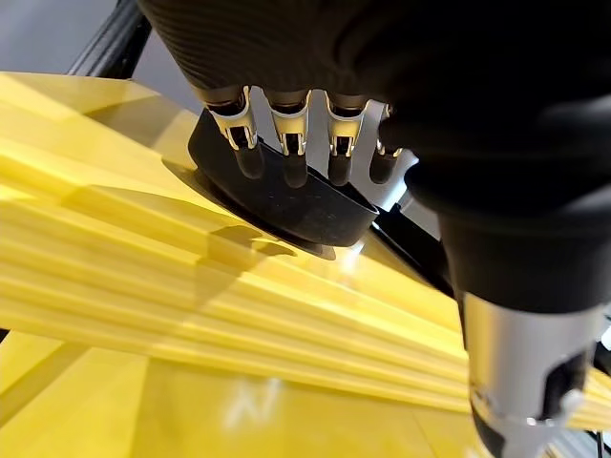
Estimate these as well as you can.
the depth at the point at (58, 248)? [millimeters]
101 mm
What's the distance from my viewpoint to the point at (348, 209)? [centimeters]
23.1 cm
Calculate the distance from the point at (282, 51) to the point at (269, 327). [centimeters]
11.9 cm
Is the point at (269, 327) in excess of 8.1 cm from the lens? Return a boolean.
true
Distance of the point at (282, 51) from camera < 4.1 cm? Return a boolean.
false
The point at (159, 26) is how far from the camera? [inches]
2.9 in
